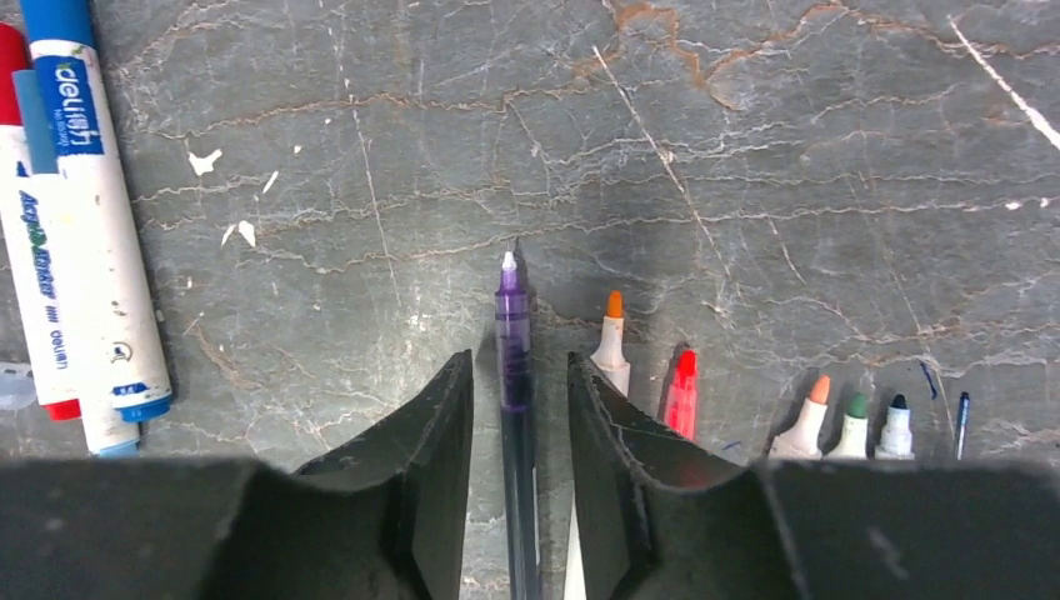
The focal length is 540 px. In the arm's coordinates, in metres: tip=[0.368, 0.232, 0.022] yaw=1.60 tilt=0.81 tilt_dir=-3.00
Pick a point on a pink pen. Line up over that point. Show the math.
Pink pen: at (683, 399)
Going straight down, the gripper lands at: (524, 358)
Error right in the picture: about 0.045 m
Error up in the picture: about -0.010 m
Picture right, in the arm's axes = (cos(yaw), sin(yaw)) = (cos(1.60), sin(1.60)) = (-0.029, 1.000)
Picture up, in the arm's axes = (-sin(yaw), cos(yaw)) = (-1.000, -0.029)
Move = error right * picture right + error up * picture up = 0.045 * (-0.029, 1.000) + (-0.010) * (-1.000, -0.029) = (0.009, 0.045) m
Target = tip + move = (0.368, 0.232) + (0.009, 0.045) = (0.377, 0.277) m
Length of the move = sqrt(0.009^2 + 0.045^2) = 0.046 m
Lined up before the move (within 0.02 m)? 0.046 >= 0.02, so no
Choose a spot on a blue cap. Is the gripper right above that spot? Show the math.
Blue cap: at (28, 88)
Going straight down, the gripper lands at: (524, 358)
Error right in the picture: about -0.145 m
Error up in the picture: about 0.078 m
Picture right, in the arm's axes = (cos(yaw), sin(yaw)) = (cos(1.60), sin(1.60)) = (-0.029, 1.000)
Picture up, in the arm's axes = (-sin(yaw), cos(yaw)) = (-1.000, -0.029)
Move = error right * picture right + error up * picture up = -0.145 * (-0.029, 1.000) + 0.078 * (-1.000, -0.029) = (-0.074, -0.147) m
Target = tip + move = (0.368, 0.232) + (-0.074, -0.147) = (0.294, 0.085) m
Length of the move = sqrt((-0.074)^2 + (-0.147)^2) = 0.165 m
Lined up (within 0.02 m)? 0.165 >= 0.02, so no
